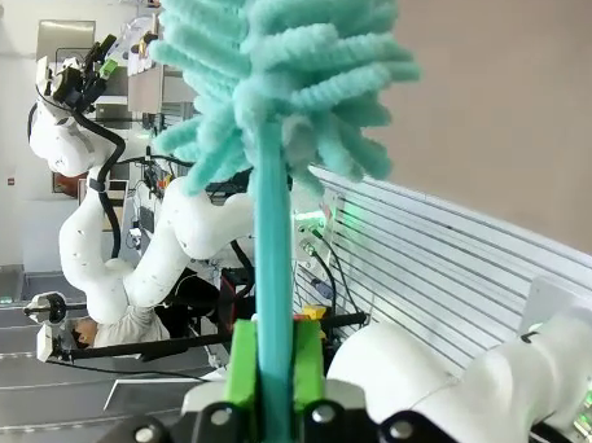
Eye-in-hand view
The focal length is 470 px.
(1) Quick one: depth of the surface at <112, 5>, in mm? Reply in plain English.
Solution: Looking through the camera, the surface at <112, 5> is about 5610 millimeters away.
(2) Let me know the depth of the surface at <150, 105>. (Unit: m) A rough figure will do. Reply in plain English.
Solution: Looking through the camera, the surface at <150, 105> is about 2.47 meters away.
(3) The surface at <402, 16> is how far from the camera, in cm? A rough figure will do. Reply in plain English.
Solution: Measured from the camera, the surface at <402, 16> is 72 centimeters away.
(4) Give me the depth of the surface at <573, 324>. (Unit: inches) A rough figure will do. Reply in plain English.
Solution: Looking through the camera, the surface at <573, 324> is about 22 inches away.
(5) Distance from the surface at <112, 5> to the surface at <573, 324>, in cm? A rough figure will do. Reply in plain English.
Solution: As the crow flies, the surface at <573, 324> to the surface at <112, 5> is 660 centimeters.
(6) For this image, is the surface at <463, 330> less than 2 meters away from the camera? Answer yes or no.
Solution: yes
